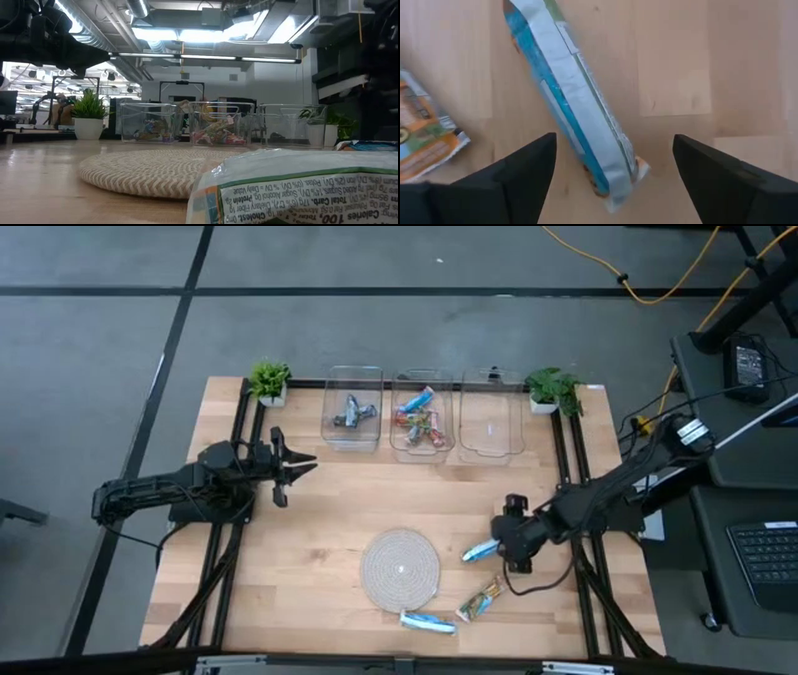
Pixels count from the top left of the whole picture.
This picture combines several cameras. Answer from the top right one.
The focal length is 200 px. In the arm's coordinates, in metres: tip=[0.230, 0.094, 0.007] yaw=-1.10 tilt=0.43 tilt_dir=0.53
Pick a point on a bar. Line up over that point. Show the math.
Bar: pixel (568, 102)
Going straight down, the gripper lands at: (618, 146)
Gap right in the image: about -0.026 m
Gap up in the image: about 0.023 m
Image right, in the arm's axes = (cos(yaw), sin(yaw)) = (cos(-1.10), sin(-1.10)) = (0.454, -0.891)
Image up, in the arm's axes = (-sin(yaw), cos(yaw)) = (0.891, 0.454)
Move = gap right * image right + gap up * image up = -0.026 * (0.454, -0.891) + 0.023 * (0.891, 0.454) = (0.009, 0.034) m
Goal = tip + move = (0.230, 0.094) + (0.009, 0.034) = (0.239, 0.128) m
Distance to move = sqrt(0.009^2 + 0.034^2) = 0.035 m
Lined up already (within 0.02 m)? 0.035 >= 0.02, so no
